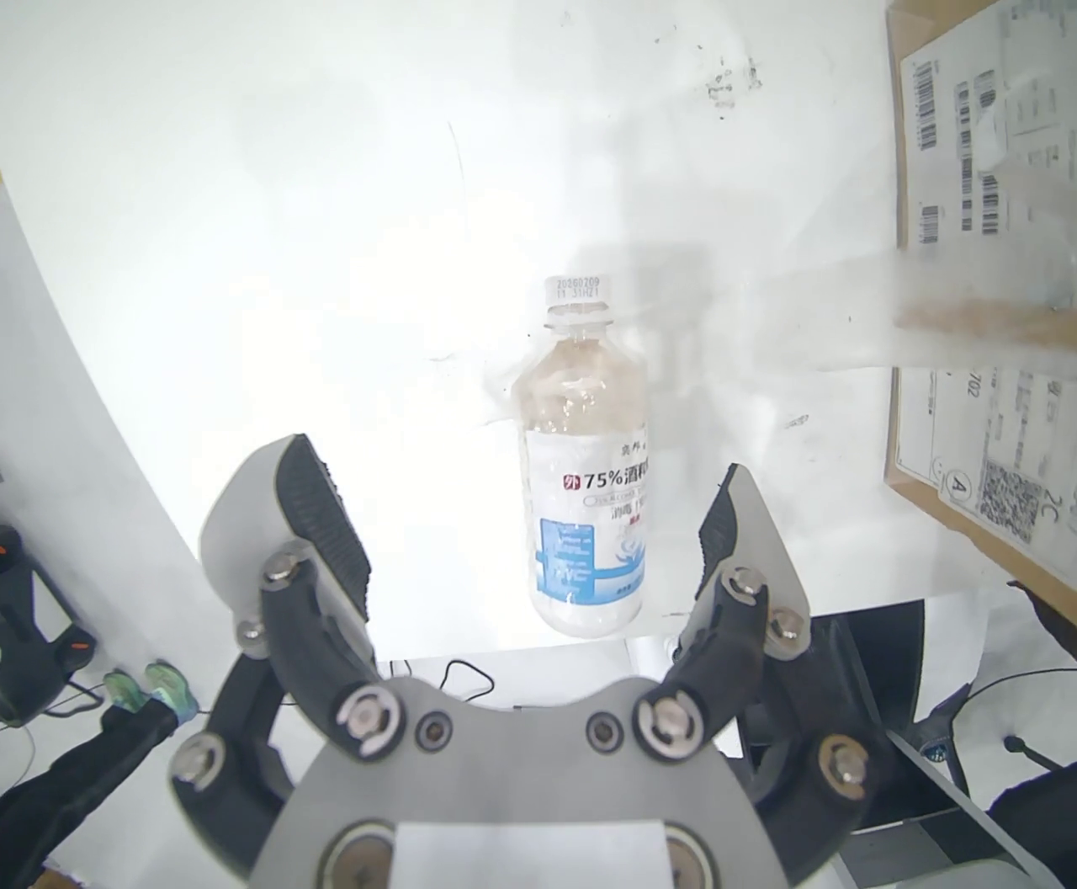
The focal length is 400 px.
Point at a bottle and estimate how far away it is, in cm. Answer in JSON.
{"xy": [581, 402], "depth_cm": 17.3}
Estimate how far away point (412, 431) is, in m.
0.25
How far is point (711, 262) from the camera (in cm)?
19.7
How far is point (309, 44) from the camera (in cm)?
17.6
